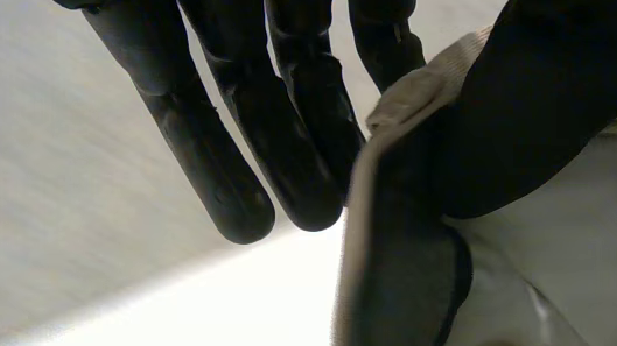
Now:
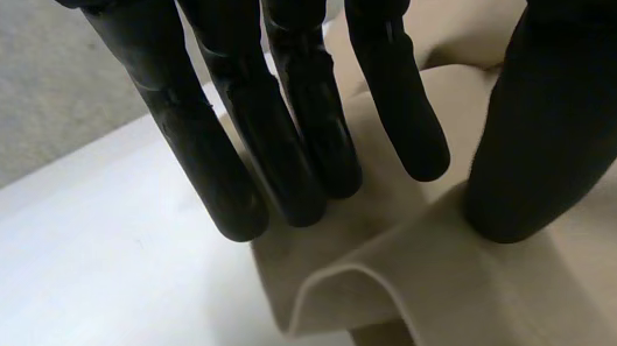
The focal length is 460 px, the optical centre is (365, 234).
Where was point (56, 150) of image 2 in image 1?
[43, 323]
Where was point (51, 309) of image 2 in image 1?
out of view
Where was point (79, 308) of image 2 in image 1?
out of view
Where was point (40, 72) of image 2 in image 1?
[45, 254]
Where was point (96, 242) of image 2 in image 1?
out of view
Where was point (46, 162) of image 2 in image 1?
[31, 333]
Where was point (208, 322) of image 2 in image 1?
out of view
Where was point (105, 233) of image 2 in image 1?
out of view
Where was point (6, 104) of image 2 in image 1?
[7, 281]
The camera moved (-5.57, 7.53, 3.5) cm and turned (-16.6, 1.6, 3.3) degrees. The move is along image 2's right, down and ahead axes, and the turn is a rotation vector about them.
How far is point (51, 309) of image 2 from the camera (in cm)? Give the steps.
Same point in image 1: out of view, so can't triangulate
Depth ≈ 28.1 cm
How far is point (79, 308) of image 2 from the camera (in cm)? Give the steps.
Same point in image 1: out of view, so can't triangulate
Depth ≈ 27.0 cm
